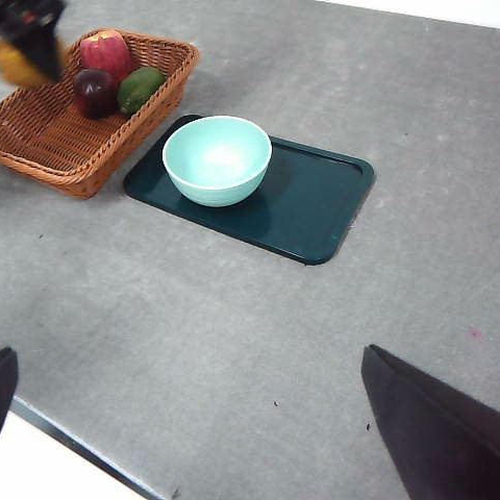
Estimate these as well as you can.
| the red fruit @ (103, 51)/the dark rectangular tray @ (302, 208) farther from lens | the red fruit |
| estimated depth of the brown wicker basket @ (36, 134) | 25.6 inches |
| the green fruit @ (143, 82) distance from viewpoint | 24.3 inches |
| physical length of the green fruit @ (143, 82) | 2.8 inches |
